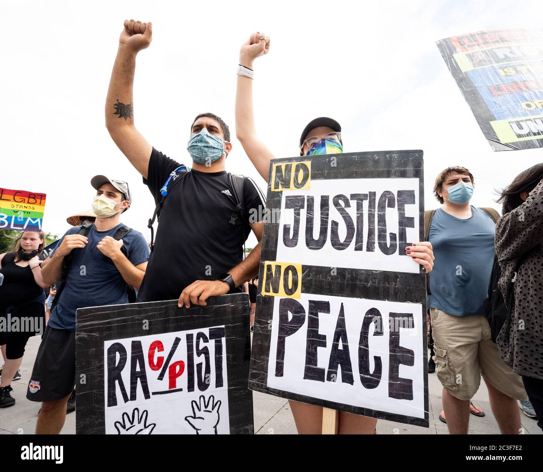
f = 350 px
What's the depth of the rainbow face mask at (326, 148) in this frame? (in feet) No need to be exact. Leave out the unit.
4

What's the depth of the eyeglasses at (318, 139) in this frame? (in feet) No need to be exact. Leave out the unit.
4

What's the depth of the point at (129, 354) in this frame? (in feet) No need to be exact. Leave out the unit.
3

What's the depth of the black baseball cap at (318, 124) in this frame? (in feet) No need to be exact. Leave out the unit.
4

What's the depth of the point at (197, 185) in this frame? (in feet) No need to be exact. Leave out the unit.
4

